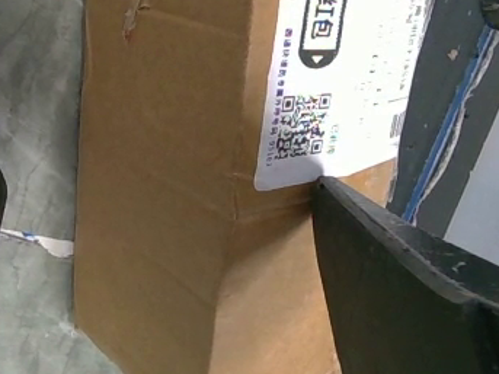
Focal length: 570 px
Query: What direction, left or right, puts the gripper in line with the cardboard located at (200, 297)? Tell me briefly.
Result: Compared with the jaws, the cardboard located at (200, 297) is off to the right.
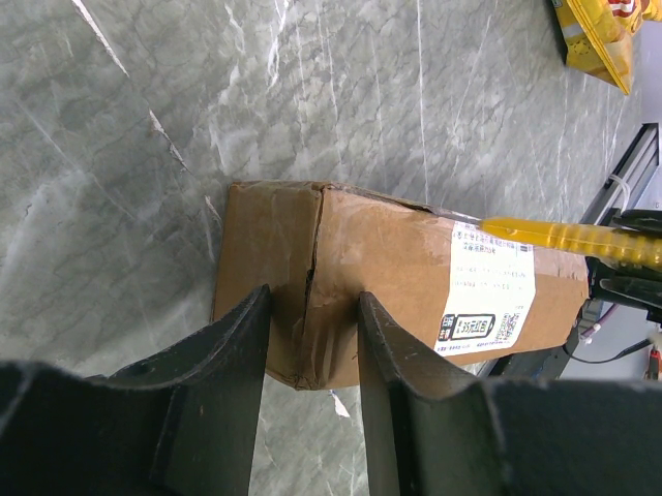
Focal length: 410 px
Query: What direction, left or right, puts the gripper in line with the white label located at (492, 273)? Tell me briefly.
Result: Compared with the jaws, the white label located at (492, 273) is off to the right.
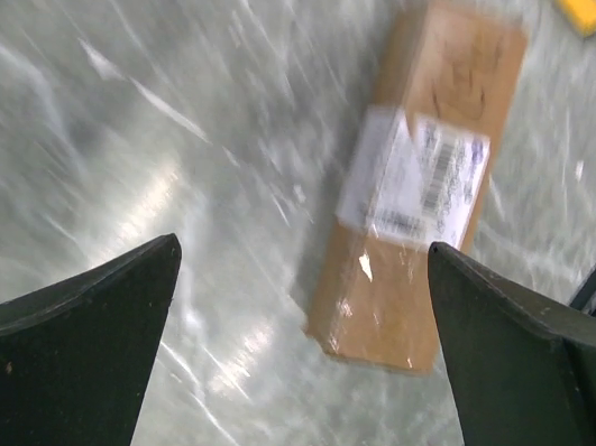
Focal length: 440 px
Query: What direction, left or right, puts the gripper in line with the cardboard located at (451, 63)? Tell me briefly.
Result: Compared with the jaws, the cardboard located at (451, 63) is off to the right.
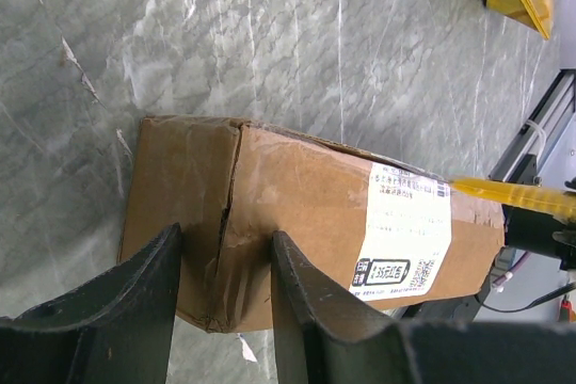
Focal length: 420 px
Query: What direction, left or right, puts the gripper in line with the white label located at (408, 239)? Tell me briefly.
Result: Compared with the jaws, the white label located at (408, 239) is off to the right.
